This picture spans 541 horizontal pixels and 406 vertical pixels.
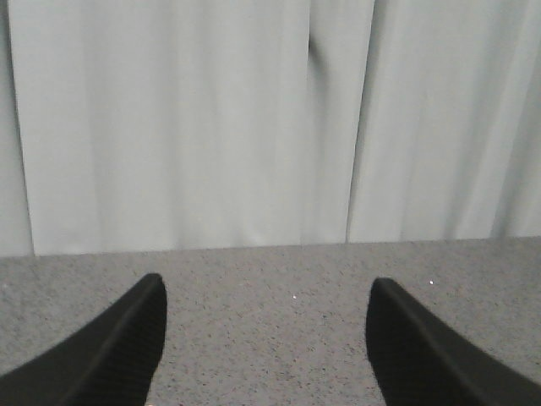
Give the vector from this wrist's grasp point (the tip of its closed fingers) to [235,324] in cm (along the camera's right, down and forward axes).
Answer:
(-3.9, 11.8, 34.1)

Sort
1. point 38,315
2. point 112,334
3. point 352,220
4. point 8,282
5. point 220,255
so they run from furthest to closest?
1. point 352,220
2. point 220,255
3. point 8,282
4. point 38,315
5. point 112,334

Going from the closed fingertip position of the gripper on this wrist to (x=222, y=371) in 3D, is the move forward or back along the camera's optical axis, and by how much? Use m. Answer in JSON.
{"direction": "forward", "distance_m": 0.282}

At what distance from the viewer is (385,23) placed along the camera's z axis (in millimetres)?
526

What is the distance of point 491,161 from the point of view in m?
0.642

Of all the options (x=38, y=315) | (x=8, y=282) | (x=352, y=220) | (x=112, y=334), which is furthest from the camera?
(x=352, y=220)

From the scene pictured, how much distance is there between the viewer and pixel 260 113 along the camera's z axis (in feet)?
1.784

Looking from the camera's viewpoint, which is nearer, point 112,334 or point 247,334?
point 112,334

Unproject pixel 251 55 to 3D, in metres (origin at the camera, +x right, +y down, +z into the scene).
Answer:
(-0.024, -0.161, 0.514)

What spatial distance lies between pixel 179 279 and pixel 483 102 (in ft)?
1.638

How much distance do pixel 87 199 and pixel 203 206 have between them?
0.491 feet

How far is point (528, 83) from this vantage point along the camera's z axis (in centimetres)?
60.3

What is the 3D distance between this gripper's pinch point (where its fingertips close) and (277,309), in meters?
0.386

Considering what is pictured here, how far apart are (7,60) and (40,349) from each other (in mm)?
303

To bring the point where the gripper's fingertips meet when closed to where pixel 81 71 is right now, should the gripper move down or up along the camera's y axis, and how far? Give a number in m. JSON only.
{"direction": "up", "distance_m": 0.160}

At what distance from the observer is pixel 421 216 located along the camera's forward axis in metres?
0.682

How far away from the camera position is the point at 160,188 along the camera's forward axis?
55.2 centimetres

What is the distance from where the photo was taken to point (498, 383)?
6.9cm

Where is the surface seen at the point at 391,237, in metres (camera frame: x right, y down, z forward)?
(0.192, 0.081, 0.663)

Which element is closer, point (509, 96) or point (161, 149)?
point (161, 149)

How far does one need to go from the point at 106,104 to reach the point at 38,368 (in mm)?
463

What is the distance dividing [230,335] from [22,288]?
0.247 meters

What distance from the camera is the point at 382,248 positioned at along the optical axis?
0.639 meters

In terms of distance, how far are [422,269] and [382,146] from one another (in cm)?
18.3

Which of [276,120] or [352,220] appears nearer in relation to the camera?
[276,120]

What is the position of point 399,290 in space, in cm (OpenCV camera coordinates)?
(3.2, 2.6, 10.3)

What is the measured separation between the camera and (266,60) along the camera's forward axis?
516mm
